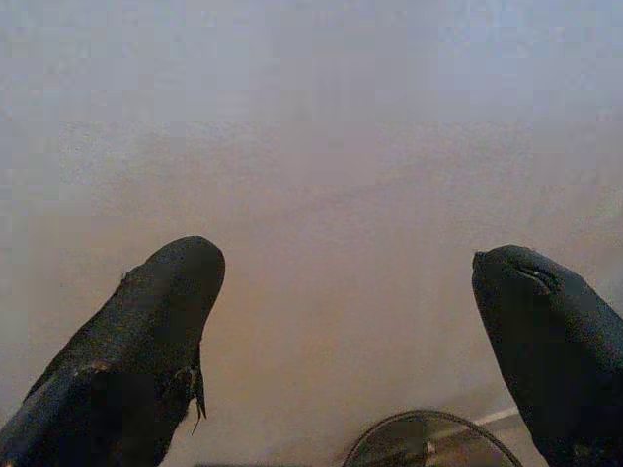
**Question:** Depth of the surface at <528, 378> from the viewer?
(a) 141 mm
(b) 77 mm
(c) 256 mm
(d) 465 mm
**Answer:** (b) 77 mm

**Question:** At what distance from the camera does the surface at <544, 260> appear?
(a) 86 mm
(b) 51 mm
**Answer:** (a) 86 mm

**Question:** Say the depth of the surface at <185, 248>.
(a) 41 mm
(b) 90 mm
**Answer:** (b) 90 mm

**Question:** Could you check which is nearer to the camera, the surface at <609, 432> or the surface at <188, 246>?
(a) the surface at <188, 246>
(b) the surface at <609, 432>
**Answer:** (b) the surface at <609, 432>

**Question:** What is the true 3D distance from the surface at <185, 248> to the surface at <528, 378>?
(a) 74 mm
(b) 20 mm
(c) 39 mm
**Answer:** (a) 74 mm

**Question:** i need the depth for the surface at <197, 287>
(a) 84 mm
(b) 39 mm
(c) 18 mm
(d) 184 mm
**Answer:** (a) 84 mm

**Question:** Distance of the surface at <571, 391> from camera < 30 mm?
(a) Yes
(b) No
**Answer:** (b) No

